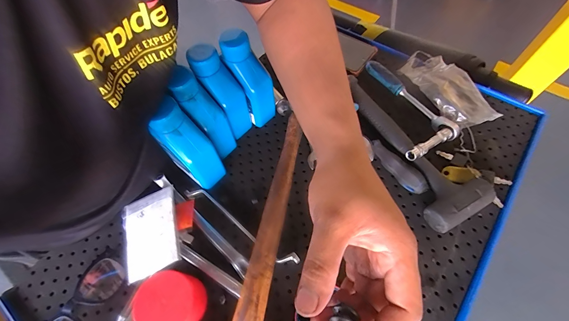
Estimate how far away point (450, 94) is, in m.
0.44
